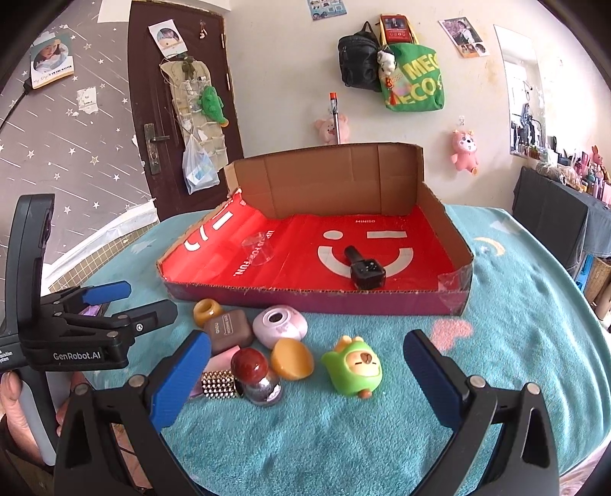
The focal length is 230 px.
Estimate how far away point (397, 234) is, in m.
0.36
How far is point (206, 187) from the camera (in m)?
1.12
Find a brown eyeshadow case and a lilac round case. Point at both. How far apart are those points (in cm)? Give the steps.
Brown eyeshadow case: at (229, 330), depth ≈ 21.3 cm
Lilac round case: at (281, 322), depth ≈ 20.5 cm
Offset in the image plane ≈ 5.3 cm
Depth offset = 21.3 - 20.5 = 0.8 cm
Distance = √(offset in the image plane² + depth offset²) = √(5.3² + 0.8²) = 5.4 cm
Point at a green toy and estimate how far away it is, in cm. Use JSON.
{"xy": [355, 368], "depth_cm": 14.8}
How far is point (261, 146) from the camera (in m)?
1.42
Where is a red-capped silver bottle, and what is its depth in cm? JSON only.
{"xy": [258, 378], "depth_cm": 14.2}
